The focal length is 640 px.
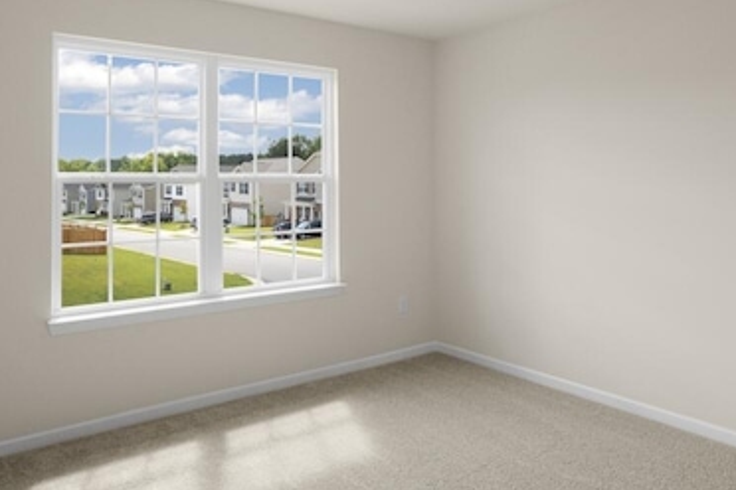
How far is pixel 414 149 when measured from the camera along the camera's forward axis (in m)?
4.93

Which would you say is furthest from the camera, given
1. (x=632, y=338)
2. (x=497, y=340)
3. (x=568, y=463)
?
(x=497, y=340)

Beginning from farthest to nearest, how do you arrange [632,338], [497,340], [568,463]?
[497,340] → [632,338] → [568,463]

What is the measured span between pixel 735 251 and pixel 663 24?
1303 mm

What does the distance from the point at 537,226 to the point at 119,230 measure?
264 centimetres

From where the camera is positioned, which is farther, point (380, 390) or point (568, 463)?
point (380, 390)

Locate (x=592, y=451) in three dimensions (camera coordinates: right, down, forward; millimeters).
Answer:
(1132, 1036, 3324)

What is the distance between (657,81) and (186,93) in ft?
9.09

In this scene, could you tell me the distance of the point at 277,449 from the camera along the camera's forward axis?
3.34 meters

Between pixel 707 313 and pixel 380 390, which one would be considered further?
pixel 380 390

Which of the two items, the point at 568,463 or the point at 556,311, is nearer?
the point at 568,463

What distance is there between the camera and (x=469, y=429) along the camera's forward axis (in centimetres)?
360

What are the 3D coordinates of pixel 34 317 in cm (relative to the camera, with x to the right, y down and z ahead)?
(-171, 36, 332)

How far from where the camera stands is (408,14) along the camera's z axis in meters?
4.17

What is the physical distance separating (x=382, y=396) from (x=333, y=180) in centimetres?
151

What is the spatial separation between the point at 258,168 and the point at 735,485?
3.14m

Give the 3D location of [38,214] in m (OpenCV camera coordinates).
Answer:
(-1.70, -0.16, 3.30)

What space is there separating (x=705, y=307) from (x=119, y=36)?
11.5 ft

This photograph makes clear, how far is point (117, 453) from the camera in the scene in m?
3.28

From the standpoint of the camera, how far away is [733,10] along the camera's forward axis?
10.6 feet

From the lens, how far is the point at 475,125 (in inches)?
184

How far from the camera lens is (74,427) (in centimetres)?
345

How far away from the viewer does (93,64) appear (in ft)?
11.7
